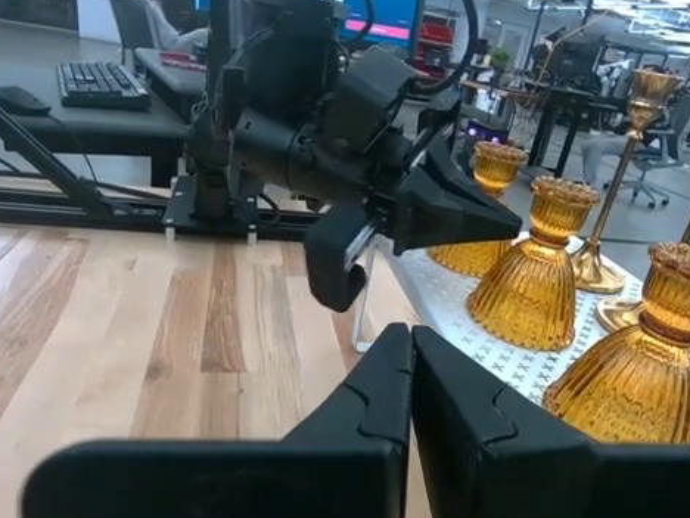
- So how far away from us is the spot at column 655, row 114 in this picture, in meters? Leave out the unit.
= 0.323
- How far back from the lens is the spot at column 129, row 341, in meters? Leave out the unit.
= 0.441
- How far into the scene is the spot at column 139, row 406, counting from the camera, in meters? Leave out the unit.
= 0.374
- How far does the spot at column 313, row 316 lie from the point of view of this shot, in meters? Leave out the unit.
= 0.524
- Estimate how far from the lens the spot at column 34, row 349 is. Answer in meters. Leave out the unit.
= 0.415
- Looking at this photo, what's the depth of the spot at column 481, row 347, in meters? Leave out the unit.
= 0.267
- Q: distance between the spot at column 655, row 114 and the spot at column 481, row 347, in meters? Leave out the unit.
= 0.213
